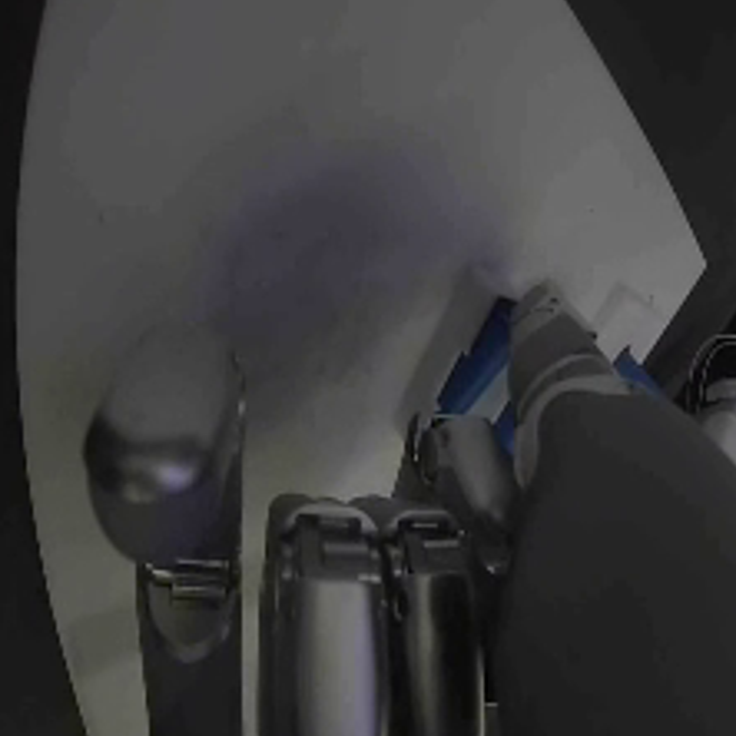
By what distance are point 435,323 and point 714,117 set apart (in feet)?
0.583

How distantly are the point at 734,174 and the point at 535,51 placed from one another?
9.35 inches

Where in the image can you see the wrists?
(561, 349)

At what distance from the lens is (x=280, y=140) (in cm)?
8.5

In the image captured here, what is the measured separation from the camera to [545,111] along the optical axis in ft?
0.382

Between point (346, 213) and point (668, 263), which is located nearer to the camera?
point (346, 213)

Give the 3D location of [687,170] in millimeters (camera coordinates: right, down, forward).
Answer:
(159, -90, 185)

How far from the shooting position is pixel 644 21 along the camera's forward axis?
0.113m

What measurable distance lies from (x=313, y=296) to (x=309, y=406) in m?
0.031

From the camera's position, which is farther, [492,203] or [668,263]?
[668,263]

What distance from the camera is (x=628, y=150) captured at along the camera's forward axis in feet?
0.487

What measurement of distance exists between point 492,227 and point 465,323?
0.099 feet

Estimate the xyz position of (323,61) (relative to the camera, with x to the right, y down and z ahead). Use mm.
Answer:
(-10, -47, 80)

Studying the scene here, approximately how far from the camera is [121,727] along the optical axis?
14.8 centimetres

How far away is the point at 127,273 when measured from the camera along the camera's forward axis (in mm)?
81

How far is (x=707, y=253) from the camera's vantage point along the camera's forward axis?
0.280m

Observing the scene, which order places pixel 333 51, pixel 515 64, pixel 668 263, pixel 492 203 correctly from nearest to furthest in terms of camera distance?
pixel 333 51
pixel 515 64
pixel 492 203
pixel 668 263

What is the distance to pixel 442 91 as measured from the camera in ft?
0.320
